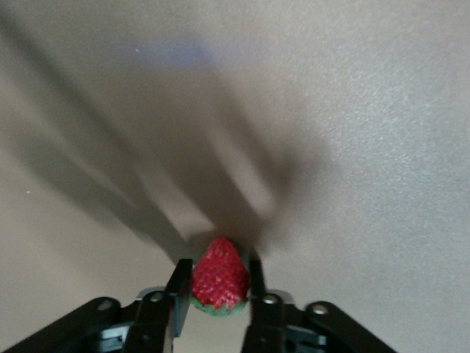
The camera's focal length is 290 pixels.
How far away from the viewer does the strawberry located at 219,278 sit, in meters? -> 0.13 m
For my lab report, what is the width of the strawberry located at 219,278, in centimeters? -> 3 cm
